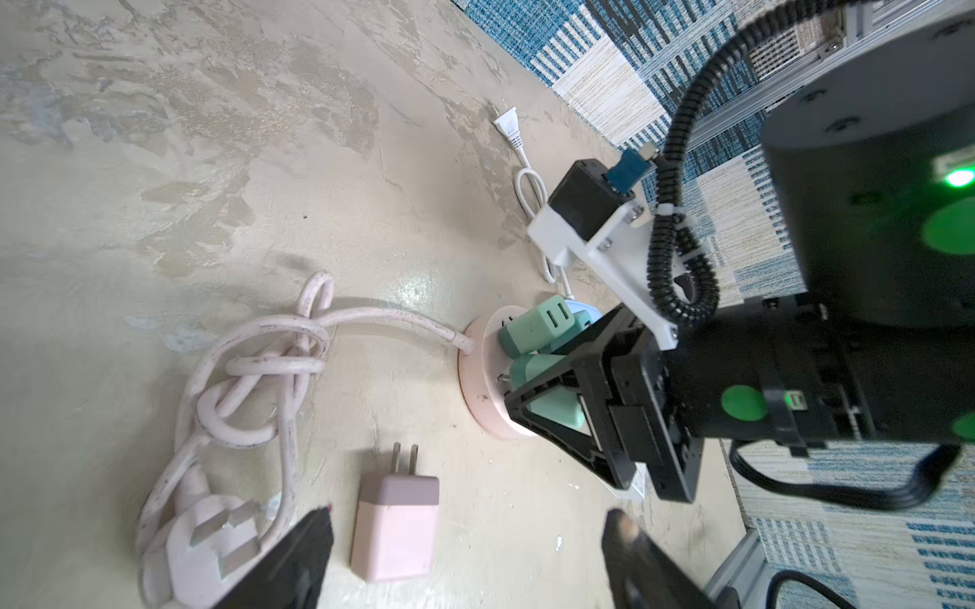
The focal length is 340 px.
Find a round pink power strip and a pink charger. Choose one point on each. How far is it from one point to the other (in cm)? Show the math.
Round pink power strip: at (485, 364), depth ≈ 25.5 cm
Pink charger: at (394, 540), depth ≈ 17.8 cm
Offset in the image plane ≈ 8.8 cm
Depth offset = 25.5 - 17.8 = 7.7 cm
Total distance = √(offset in the image plane² + depth offset²) = √(8.8² + 7.7²) = 11.7 cm
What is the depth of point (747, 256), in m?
0.674
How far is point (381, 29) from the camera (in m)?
0.342
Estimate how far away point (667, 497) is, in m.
0.148
